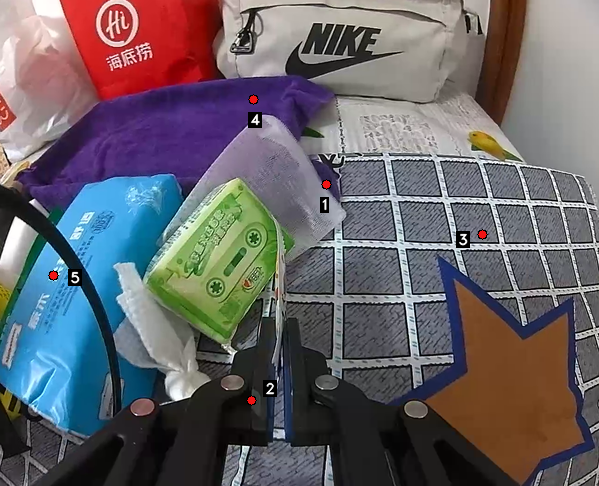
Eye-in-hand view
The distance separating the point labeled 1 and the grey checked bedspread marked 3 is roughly 12cm.
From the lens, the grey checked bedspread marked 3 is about 18cm away.
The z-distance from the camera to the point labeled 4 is 31cm.
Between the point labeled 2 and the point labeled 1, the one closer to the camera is the point labeled 2.
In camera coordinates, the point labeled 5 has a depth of 11cm.
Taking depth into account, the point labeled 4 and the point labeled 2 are 32cm apart.
